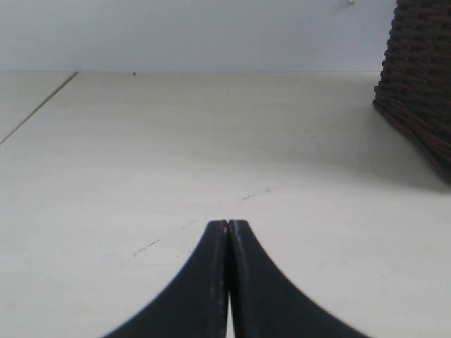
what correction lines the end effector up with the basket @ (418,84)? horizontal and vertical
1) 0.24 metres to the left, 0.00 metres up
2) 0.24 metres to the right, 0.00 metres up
2
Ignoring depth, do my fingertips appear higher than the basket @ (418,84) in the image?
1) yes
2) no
2
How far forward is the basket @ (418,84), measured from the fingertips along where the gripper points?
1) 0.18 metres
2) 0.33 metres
2
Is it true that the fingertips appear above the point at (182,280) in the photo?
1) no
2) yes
2
